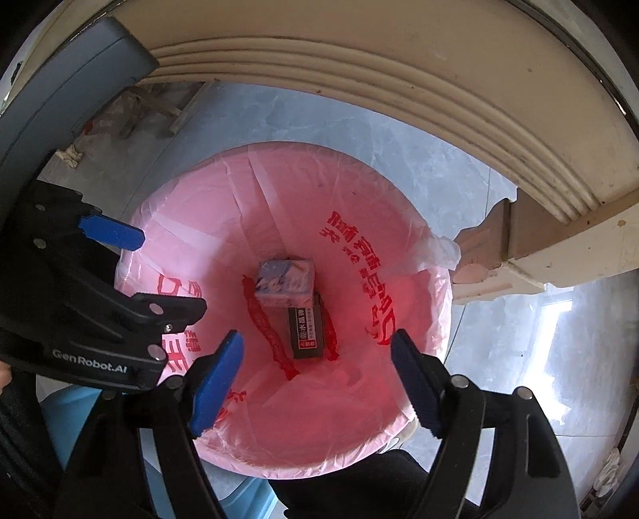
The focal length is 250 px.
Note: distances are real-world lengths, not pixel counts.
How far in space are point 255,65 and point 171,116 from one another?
26.51 inches

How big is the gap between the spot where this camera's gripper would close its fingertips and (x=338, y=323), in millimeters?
257

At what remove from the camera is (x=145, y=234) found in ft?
0.544

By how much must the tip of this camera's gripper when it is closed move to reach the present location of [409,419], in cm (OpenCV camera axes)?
(6.1, 6.3, 0.4)

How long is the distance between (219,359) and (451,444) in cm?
8.9

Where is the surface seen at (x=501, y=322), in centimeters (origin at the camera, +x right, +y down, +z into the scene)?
(39.8, 11.3, 40.9)

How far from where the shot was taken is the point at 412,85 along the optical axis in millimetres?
68

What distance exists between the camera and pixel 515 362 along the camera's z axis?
38.9 centimetres

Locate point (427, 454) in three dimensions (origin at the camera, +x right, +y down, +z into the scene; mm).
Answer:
(227, 377, 358)

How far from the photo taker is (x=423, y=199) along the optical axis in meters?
0.463

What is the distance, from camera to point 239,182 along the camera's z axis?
200 mm

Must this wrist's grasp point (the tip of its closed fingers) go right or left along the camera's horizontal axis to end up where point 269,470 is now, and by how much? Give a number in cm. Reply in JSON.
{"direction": "left", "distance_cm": 3.4}

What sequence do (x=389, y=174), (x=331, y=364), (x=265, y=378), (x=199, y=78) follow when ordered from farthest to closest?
(x=389, y=174) → (x=331, y=364) → (x=265, y=378) → (x=199, y=78)

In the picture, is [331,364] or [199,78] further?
[331,364]

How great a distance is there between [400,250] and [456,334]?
0.333 meters

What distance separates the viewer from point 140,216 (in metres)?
0.162

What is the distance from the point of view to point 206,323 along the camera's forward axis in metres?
0.270

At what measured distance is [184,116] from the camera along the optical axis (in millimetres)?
496

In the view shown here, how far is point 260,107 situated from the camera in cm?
51.3

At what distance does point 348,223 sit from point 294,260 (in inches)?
6.32

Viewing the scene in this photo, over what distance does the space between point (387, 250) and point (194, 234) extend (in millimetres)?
185

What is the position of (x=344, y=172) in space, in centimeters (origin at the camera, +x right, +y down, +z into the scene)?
(2.1, -7.5, 17.7)

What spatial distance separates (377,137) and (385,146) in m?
0.030

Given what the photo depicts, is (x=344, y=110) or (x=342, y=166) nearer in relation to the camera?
(x=342, y=166)

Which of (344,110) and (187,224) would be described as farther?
(344,110)

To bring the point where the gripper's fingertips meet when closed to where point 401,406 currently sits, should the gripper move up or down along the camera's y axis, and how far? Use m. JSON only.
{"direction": "down", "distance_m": 0.054}

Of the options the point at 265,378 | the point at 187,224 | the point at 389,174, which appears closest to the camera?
the point at 187,224
